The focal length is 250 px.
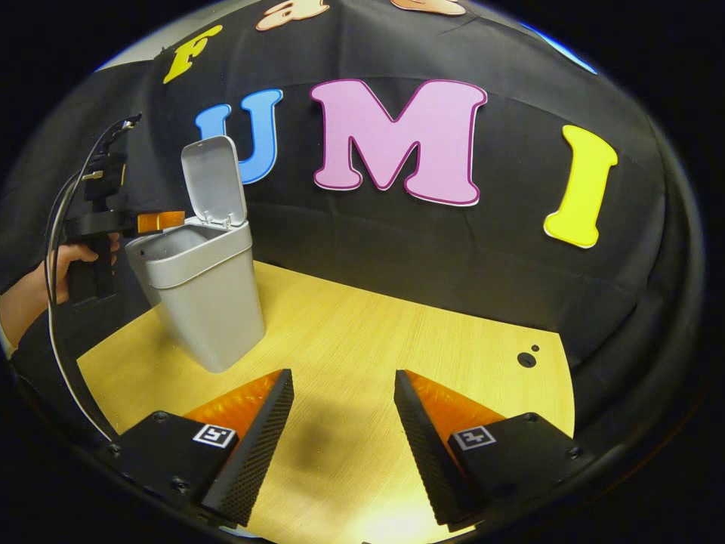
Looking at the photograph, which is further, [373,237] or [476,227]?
[373,237]

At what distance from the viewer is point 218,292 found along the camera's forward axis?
357 mm

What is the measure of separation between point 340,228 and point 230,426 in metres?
0.565

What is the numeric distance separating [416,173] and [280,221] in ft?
1.315

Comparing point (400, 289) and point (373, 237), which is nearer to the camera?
point (373, 237)

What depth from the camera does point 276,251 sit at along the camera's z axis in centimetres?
72.2

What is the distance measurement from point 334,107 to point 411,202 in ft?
0.987

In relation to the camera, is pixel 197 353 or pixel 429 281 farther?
pixel 429 281

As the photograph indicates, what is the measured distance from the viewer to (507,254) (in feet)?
1.575

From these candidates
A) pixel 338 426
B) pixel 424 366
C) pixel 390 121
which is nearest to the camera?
pixel 338 426

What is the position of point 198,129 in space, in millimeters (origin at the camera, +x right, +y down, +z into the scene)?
(-510, -534, 506)

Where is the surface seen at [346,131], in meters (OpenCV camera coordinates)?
(-0.027, -0.344, 0.439)

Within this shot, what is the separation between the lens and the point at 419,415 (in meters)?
0.094

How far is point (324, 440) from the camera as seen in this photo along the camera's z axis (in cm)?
29.9

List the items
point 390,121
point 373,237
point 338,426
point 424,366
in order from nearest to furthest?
point 338,426 < point 390,121 < point 424,366 < point 373,237

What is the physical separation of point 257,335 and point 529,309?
69.9 cm

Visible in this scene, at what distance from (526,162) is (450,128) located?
17.0 cm

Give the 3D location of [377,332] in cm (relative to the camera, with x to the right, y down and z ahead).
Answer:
(3.9, 16.4, 55.6)

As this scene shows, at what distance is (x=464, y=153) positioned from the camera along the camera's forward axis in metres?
0.391

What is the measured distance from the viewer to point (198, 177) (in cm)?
37.6

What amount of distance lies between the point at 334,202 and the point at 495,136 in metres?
0.410

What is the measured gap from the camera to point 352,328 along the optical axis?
0.564 m

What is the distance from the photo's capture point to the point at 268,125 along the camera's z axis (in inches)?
18.39
